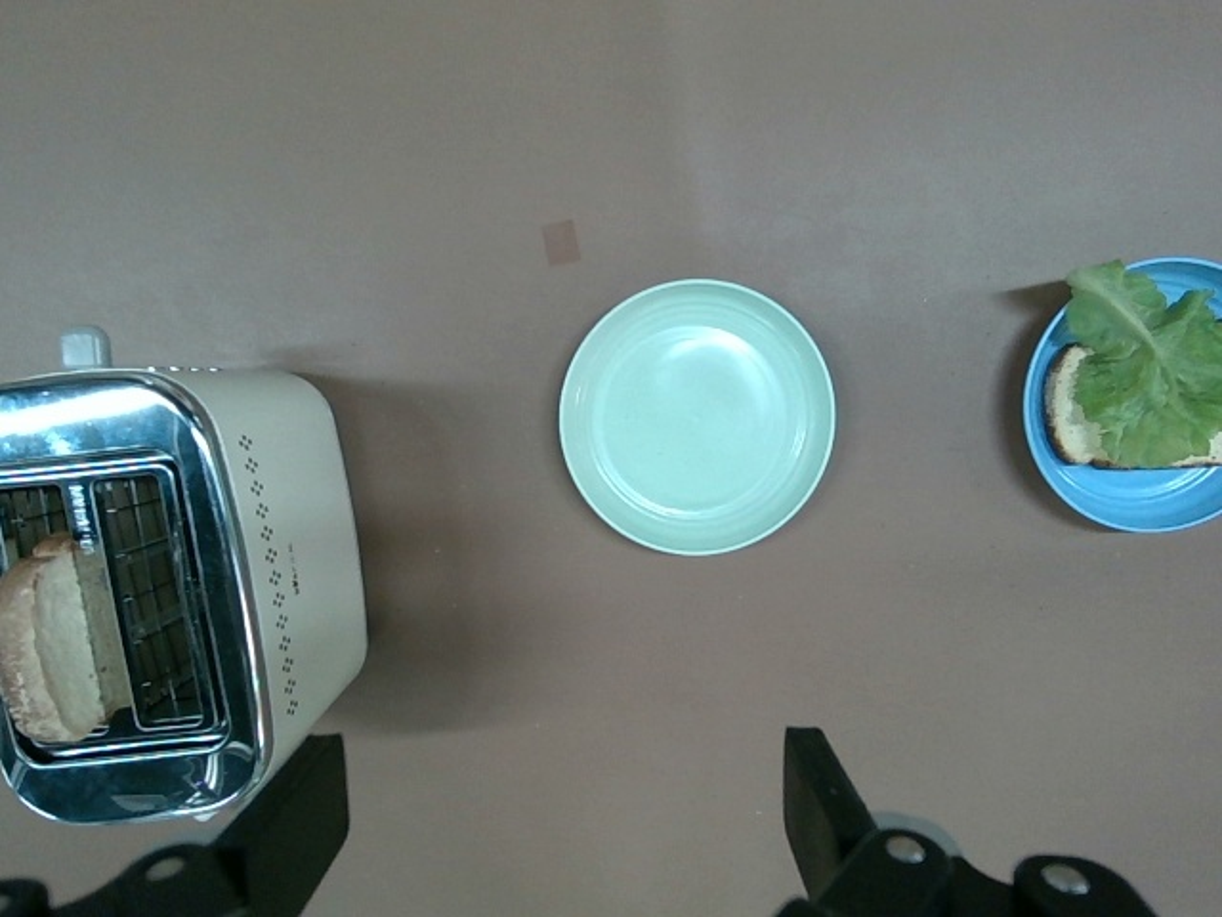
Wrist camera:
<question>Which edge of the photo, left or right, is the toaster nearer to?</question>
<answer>Left.</answer>
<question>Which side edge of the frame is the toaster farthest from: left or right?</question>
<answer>Right.</answer>
